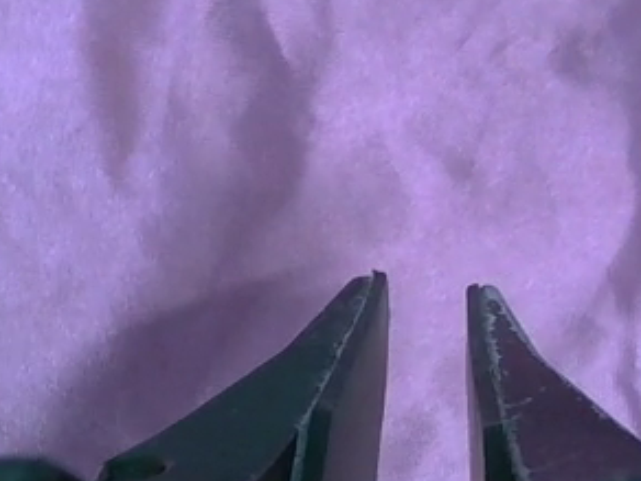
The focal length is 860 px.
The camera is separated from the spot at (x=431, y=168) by 19 centimetres.
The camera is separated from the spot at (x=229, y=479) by 7 centimetres.
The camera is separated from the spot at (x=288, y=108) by 18 centimetres.
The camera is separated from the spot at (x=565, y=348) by 21 centimetres.
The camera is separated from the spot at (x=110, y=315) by 18 centimetres.
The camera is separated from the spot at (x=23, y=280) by 18 centimetres.
